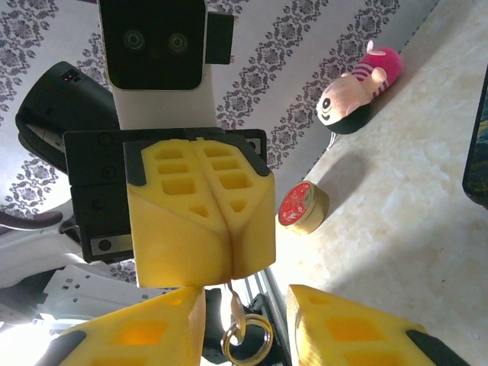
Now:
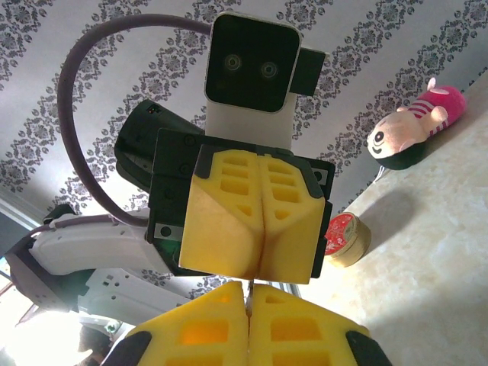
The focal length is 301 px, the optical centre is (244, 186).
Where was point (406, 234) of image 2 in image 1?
[360, 193]
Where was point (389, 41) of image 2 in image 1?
[326, 8]
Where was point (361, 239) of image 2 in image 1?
[319, 205]
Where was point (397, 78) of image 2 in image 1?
[339, 45]
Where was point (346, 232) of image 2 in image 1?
[305, 200]
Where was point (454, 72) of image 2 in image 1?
[390, 34]
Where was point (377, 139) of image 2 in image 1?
[324, 106]
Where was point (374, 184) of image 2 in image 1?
[328, 151]
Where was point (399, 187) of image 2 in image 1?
[350, 151]
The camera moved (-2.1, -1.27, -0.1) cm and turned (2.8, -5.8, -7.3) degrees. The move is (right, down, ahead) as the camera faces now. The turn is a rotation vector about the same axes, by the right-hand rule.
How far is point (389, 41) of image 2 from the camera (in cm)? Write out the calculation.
Match in image 1: (326, 8)
Lens distortion: small
Corrected for the turn = (326, 8) rotated by (-2.8, 5.8, 7.3) degrees = (379, 35)
Parallax in x = 379 - 389 = -10 px
Pixels from centre = 379 - 244 = 135 px
Depth = (focal length · move right - pixels from centre · move ahead) / parallax = (301 · (-2.1) - 135 · (-0.1)) / (-10) = (-632.1 - (-13.5)) / (-10) = -618.6 / (-10) = 61.9 cm
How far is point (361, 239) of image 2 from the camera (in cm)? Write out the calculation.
Match in image 1: (319, 205)
Lens distortion: small
Corrected for the turn = (319, 205) rotated by (-2.8, 5.8, 7.3) degrees = (349, 232)
Parallax in x = 349 - 361 = -12 px
Pixels from centre = 349 - 244 = 105 px
Depth = (focal length · move right - pixels from centre · move ahead) / parallax = (301 · (-2.1) - 105 · (-0.1)) / (-12) = (-632.1 - (-10.5)) / (-12) = -621.6 / (-12) = 51.8 cm
